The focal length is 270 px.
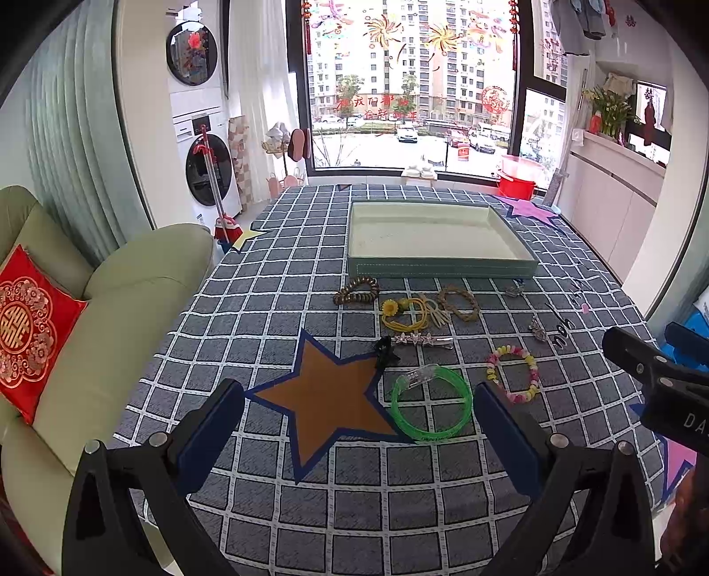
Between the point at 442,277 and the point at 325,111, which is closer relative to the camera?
the point at 442,277

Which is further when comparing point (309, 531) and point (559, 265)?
point (559, 265)

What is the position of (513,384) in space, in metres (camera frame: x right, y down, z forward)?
(0.160, 0.083, 0.238)

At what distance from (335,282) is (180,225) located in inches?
24.03

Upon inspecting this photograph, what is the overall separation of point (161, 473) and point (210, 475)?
182mm

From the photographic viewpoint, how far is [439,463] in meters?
0.190

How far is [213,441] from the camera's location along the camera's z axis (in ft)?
0.243

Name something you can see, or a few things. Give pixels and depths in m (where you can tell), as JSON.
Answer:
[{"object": "pale green sofa", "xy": [114, 318]}, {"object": "red cushion", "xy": [26, 329]}, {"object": "star hair clip", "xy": [418, 340], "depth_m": 0.282}, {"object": "green bangle", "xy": [431, 410]}, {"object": "yellow flower band", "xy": [403, 313]}, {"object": "brown bead bracelet", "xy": [356, 290]}]

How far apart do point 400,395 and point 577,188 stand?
231.1 centimetres

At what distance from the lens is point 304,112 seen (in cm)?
177.0

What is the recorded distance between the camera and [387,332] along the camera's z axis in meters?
0.300

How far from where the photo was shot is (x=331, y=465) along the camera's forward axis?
19.2 cm

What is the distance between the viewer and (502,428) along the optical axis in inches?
3.03

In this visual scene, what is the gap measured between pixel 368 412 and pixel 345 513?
0.093 m

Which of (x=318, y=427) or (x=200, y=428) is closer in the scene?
(x=200, y=428)

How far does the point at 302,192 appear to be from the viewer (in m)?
0.645

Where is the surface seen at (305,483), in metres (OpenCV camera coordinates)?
(-0.041, 0.143, 0.180)

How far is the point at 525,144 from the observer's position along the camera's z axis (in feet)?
5.533
